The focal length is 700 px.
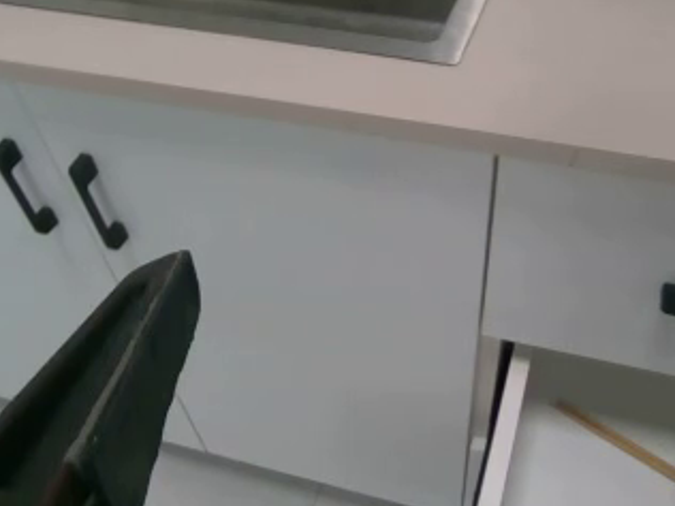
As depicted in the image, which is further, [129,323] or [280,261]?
[280,261]

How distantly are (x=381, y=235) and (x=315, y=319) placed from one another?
0.14 metres

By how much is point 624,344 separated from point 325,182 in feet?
0.85

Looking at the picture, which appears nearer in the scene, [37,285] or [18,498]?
[18,498]

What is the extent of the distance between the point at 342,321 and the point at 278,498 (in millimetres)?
448

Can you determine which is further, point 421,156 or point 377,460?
point 377,460

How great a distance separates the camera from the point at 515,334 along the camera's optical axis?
0.55m

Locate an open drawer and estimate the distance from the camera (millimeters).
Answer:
(498, 453), 555 millimeters

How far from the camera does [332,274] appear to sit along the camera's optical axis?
1.845 ft

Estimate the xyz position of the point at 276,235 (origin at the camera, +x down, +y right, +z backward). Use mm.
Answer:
(-13, -48, -550)

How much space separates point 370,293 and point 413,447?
0.852ft

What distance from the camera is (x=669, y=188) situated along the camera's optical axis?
39.6 cm

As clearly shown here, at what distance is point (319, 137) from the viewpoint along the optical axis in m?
0.46

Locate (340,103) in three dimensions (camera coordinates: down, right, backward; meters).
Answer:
(-0.090, 0.002, -0.431)

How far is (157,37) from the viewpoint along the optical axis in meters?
0.50

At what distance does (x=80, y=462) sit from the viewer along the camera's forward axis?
0.275 ft

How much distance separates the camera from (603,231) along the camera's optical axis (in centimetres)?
43.7

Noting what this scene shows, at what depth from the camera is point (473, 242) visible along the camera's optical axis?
1.582ft
